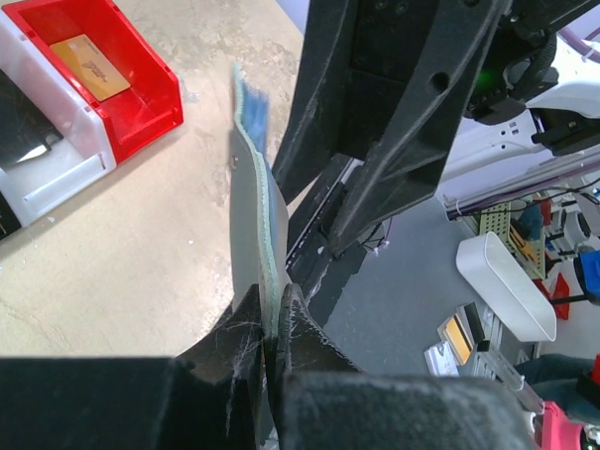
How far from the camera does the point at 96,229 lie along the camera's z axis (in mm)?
454

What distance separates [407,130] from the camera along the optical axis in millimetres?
155

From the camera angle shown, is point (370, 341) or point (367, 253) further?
point (367, 253)

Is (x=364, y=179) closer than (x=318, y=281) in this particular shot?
Yes

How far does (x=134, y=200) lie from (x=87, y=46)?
219 millimetres

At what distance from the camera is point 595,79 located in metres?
0.338

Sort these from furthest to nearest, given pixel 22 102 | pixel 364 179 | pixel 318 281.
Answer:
pixel 318 281, pixel 22 102, pixel 364 179

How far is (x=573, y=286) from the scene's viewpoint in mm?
2881

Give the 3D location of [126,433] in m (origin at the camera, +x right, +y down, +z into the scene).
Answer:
(-0.013, 0.016, 0.029)

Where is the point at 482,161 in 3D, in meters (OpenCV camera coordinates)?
(0.258, -0.090, 0.542)

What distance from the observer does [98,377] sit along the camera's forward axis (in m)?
0.032

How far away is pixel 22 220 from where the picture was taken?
381 millimetres

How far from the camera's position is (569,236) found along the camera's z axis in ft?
4.434

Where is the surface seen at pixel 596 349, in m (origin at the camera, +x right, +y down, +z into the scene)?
(1.982, 0.832, 2.542)

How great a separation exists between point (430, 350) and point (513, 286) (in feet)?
1.102

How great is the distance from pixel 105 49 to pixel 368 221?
50.1cm

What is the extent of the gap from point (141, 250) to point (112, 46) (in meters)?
0.271

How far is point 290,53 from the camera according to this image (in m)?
0.773

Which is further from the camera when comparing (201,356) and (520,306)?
(520,306)

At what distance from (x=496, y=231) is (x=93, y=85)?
927mm

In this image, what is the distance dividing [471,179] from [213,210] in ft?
2.132

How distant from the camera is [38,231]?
0.416 meters

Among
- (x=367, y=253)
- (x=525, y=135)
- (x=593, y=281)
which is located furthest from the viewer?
(x=593, y=281)
